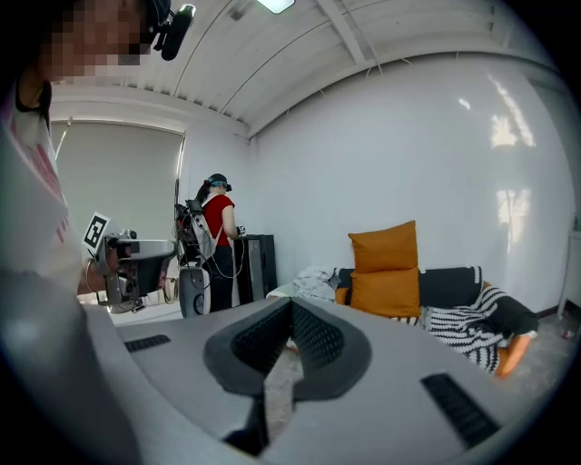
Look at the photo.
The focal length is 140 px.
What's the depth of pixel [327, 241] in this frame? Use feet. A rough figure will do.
Its depth is about 4 ft.
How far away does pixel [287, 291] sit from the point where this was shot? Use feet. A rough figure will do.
3 ft.
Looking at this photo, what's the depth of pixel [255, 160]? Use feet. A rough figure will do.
Close to 6 ft.
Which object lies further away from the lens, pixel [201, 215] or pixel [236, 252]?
Pixel [236, 252], by depth.
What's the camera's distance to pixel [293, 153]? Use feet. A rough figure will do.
Pixel [293, 153] sits about 5 ft away.
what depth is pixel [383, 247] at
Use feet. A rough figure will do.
Looks like 3 ft.
